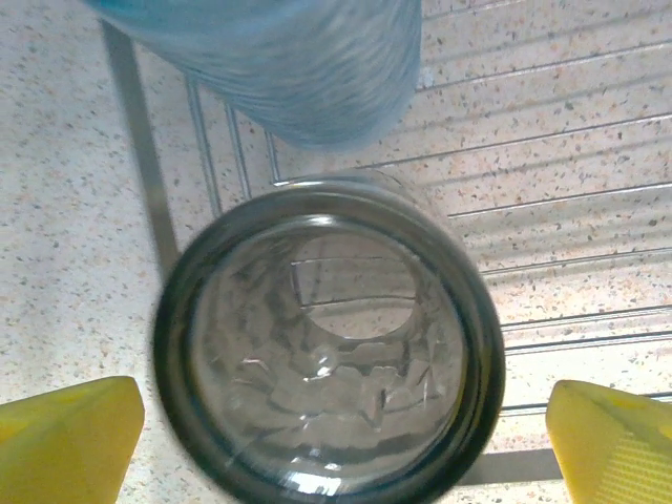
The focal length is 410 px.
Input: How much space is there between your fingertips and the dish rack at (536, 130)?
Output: From the end effector fingertips to the dish rack it is 18.1 cm.
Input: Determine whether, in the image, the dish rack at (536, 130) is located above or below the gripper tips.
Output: The dish rack at (536, 130) appears above the gripper tips in the image.
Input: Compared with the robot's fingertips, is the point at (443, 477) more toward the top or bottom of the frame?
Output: The point at (443, 477) is closer to the bottom edge than the robot's fingertips.
